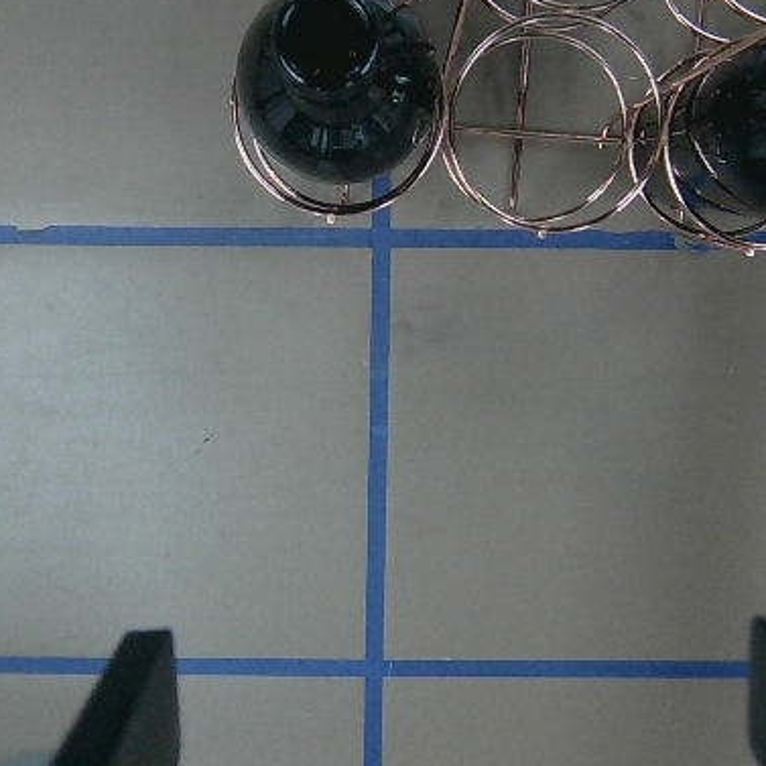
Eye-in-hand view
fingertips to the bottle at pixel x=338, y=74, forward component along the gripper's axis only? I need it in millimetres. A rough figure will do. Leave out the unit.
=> 83
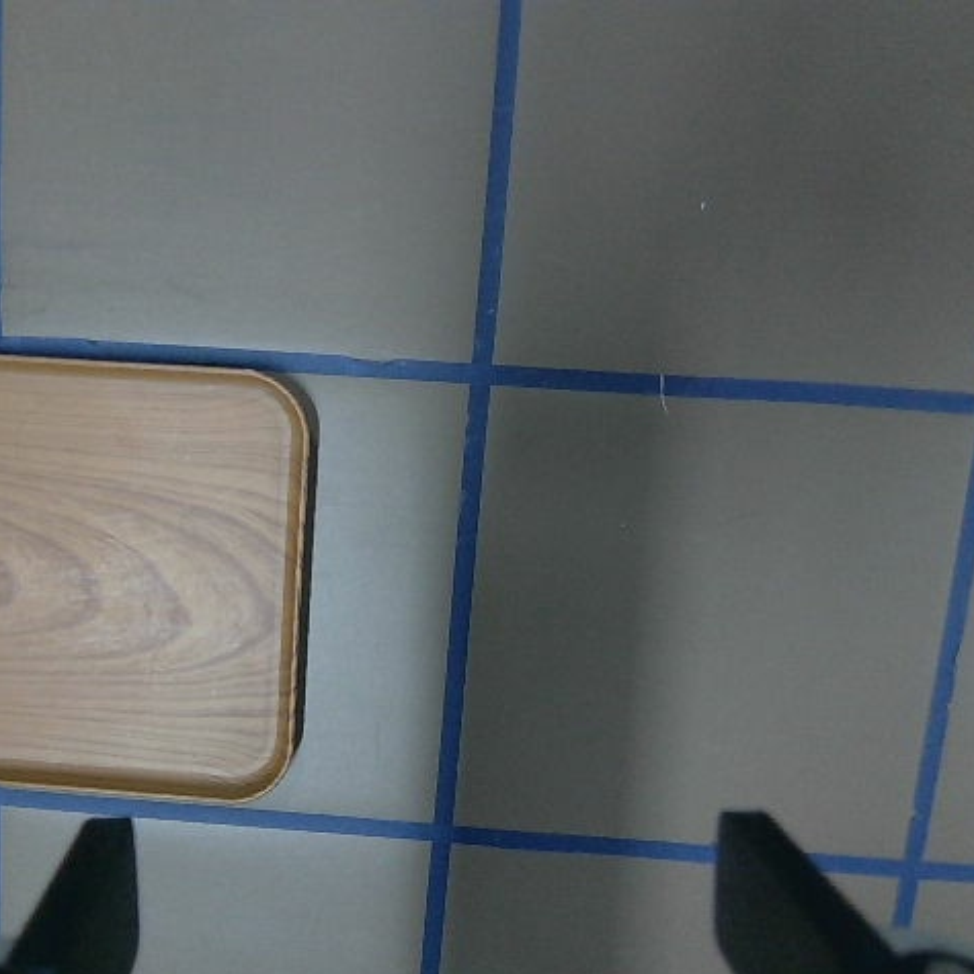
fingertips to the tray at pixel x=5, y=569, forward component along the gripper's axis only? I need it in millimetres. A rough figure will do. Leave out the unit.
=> 330
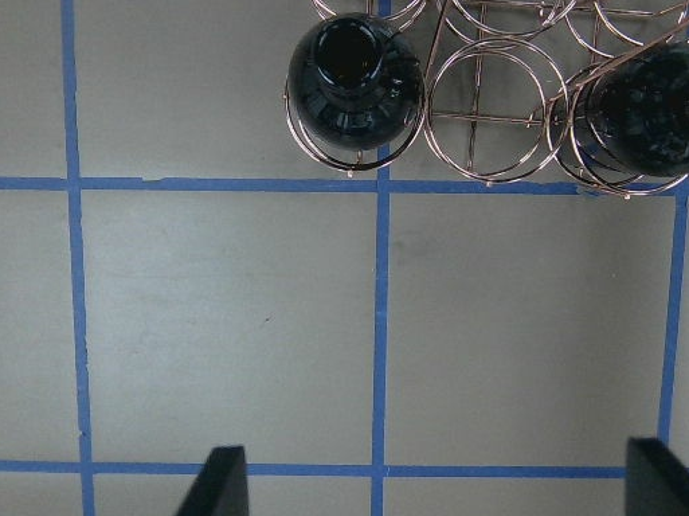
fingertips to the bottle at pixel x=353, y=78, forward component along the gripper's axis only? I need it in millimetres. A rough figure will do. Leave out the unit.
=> 84
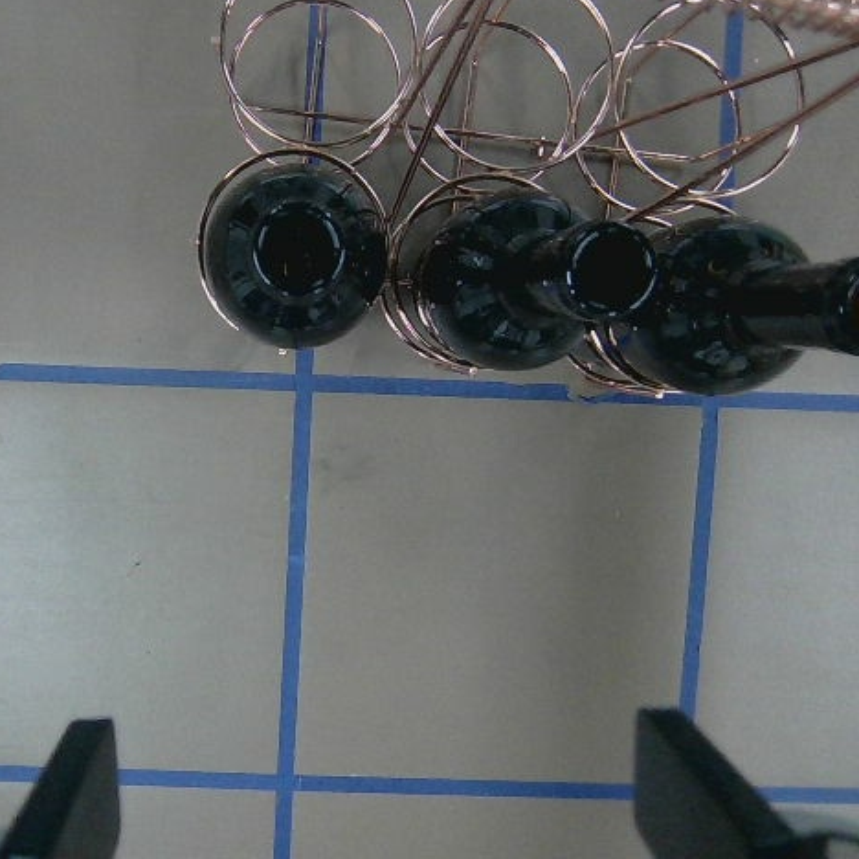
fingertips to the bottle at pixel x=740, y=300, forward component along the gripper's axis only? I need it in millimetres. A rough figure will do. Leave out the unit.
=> 144
